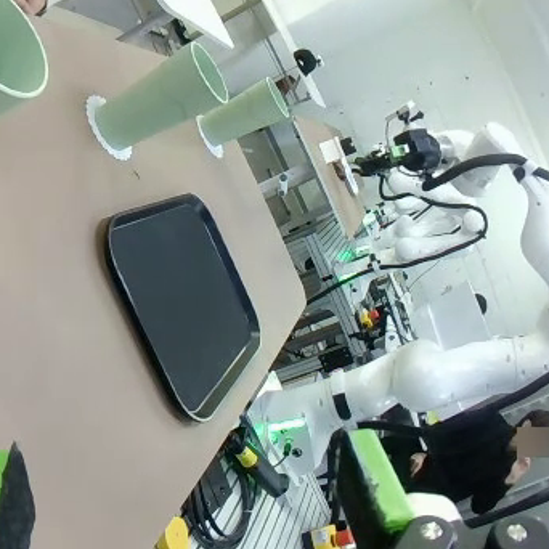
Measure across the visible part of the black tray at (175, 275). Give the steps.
Actual span ≈ 26.6 cm
Opposite edges: (144, 207), (228, 391)
Span in pixels = √((228 − 144)² + (391 − 207)²) = 202 px
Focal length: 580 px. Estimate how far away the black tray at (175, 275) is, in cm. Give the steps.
Depth = focal length × actual span ÷ span in pixels = 580 × 26.6 ÷ 202 = 76.4 cm
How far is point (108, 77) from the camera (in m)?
0.81
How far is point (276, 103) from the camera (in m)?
1.03
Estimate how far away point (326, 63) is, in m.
5.31
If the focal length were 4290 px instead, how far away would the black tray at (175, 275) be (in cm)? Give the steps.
Depth = focal length × actual span ÷ span in pixels = 4290 × 26.6 ÷ 202 = 564.9 cm
